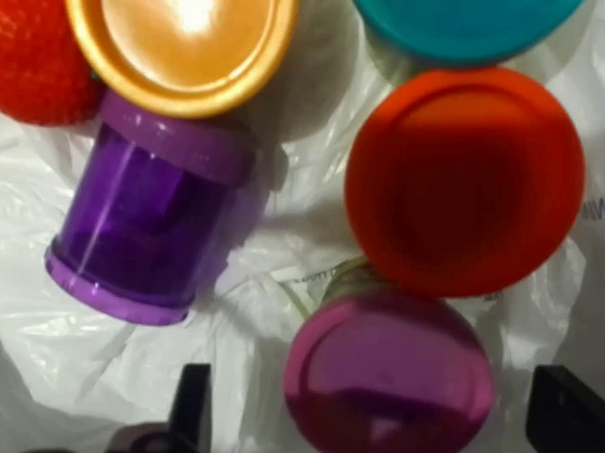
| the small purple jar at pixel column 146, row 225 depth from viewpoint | 16.6cm. |
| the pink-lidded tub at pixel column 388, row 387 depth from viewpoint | 16.0cm. |
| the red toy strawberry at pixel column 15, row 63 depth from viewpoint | 15.4cm. |
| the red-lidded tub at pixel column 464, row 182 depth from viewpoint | 14.2cm. |
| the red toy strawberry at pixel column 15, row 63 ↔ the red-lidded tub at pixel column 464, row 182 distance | 11.5cm. |
